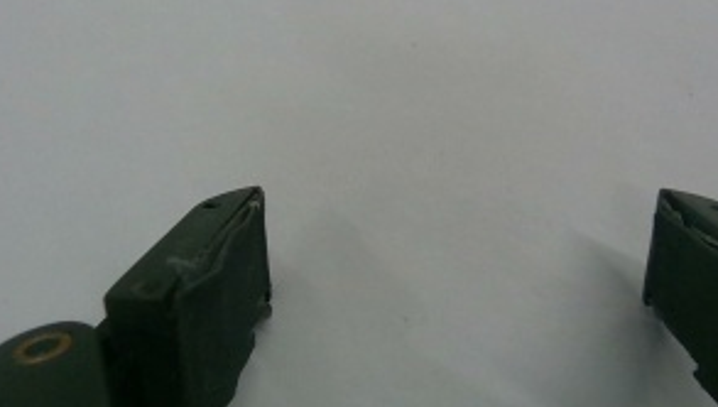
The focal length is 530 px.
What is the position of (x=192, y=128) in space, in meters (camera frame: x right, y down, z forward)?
(-0.040, -0.018, 0.134)

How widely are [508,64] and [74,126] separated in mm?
111

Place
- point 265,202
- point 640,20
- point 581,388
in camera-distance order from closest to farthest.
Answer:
point 581,388 < point 265,202 < point 640,20

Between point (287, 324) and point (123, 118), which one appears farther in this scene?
point (123, 118)

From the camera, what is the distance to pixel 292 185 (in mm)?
126

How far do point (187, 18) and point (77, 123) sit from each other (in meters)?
0.041

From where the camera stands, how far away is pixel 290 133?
5.22 inches

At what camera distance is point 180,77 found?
14.2cm

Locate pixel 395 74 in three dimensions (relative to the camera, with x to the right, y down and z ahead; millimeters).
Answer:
(10, -34, 140)

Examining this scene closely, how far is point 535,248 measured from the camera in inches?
4.60

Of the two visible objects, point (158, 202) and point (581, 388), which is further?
point (158, 202)

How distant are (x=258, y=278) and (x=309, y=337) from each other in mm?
26

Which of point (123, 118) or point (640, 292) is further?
point (123, 118)

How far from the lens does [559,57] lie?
142 mm

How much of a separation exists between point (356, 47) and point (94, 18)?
7.2 cm

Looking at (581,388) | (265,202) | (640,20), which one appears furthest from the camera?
(640,20)

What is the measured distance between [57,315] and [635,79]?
0.490 feet

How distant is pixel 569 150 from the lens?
0.419 ft

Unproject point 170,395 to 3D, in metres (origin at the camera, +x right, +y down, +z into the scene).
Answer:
(-0.023, 0.023, 0.068)

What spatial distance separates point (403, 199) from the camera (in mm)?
124

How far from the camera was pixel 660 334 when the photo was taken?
4.24 inches

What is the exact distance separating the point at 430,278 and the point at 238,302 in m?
0.047

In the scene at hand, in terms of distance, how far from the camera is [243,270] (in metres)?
0.083
